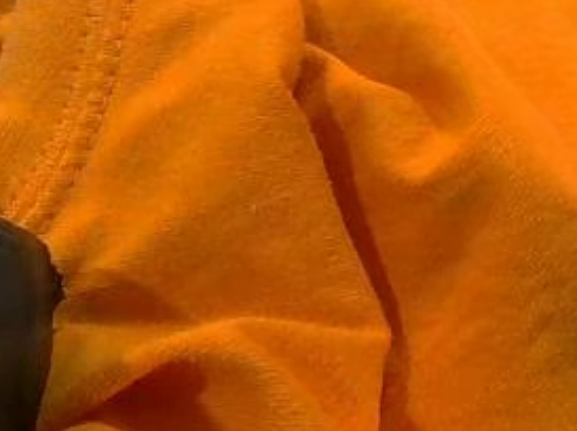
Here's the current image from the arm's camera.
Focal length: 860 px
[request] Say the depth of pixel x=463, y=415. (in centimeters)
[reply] 10.0 centimeters.
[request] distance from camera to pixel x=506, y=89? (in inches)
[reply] 4.3 inches.
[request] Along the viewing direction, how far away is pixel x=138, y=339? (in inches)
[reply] 3.9 inches.
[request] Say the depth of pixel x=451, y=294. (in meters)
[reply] 0.104 meters.
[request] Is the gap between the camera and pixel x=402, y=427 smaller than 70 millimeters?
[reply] No.
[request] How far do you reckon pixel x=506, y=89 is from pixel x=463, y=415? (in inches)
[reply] 1.6 inches.
